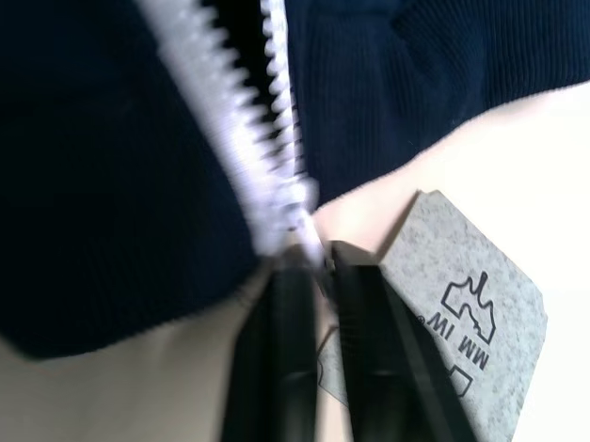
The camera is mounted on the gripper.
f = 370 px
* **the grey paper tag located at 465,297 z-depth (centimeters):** 12.3
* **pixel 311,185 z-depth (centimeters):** 9.4
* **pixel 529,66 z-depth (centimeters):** 11.8
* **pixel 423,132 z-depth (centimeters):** 11.2
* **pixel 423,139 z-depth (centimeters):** 11.2
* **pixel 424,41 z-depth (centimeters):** 11.0
